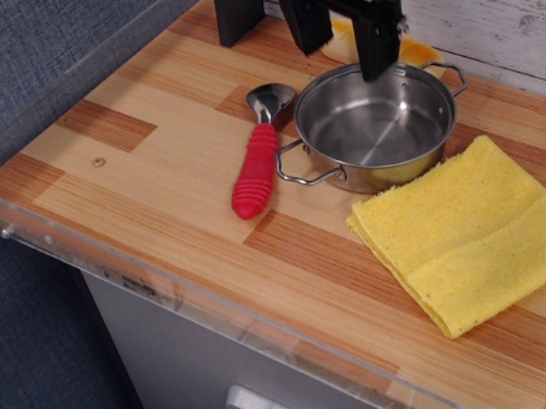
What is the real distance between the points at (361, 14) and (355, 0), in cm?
2.1
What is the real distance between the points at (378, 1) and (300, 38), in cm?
7.6
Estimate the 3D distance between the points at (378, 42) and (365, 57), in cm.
1.6
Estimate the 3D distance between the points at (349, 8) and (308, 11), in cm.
4.7
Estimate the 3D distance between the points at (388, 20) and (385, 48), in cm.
3.4
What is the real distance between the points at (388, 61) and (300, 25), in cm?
6.2
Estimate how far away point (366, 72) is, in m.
0.481
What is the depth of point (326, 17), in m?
0.517
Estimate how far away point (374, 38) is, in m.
0.455
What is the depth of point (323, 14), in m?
0.514
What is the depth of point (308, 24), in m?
0.506
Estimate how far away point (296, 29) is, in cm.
50.2
